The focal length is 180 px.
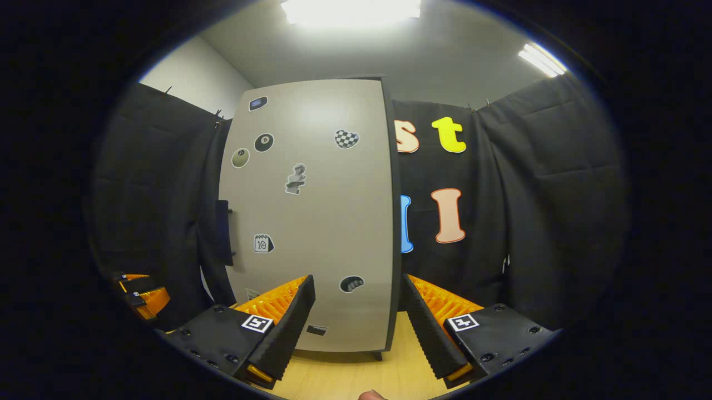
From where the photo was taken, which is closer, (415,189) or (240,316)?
(240,316)

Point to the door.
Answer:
[312, 222]

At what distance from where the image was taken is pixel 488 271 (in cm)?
67.7

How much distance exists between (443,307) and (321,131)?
1.149ft

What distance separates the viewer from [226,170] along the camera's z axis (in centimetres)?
29.8

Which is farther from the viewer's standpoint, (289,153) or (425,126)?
(425,126)

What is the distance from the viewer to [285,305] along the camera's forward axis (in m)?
0.09

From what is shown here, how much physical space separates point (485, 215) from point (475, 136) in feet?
1.77

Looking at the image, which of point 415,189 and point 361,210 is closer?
point 361,210

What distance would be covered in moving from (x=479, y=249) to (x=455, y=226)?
8.01 inches

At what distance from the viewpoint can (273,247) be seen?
0.29 m

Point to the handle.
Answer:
(224,231)

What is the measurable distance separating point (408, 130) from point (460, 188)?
44.8 centimetres

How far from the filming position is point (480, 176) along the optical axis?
0.77 meters

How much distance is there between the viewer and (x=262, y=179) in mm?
301

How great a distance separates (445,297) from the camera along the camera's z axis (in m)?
0.10

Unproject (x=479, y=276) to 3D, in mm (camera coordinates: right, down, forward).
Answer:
(644, 437, 701)

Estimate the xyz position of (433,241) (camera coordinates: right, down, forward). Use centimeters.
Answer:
(36.2, 20.1, 77.0)

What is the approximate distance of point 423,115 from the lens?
35.09 inches
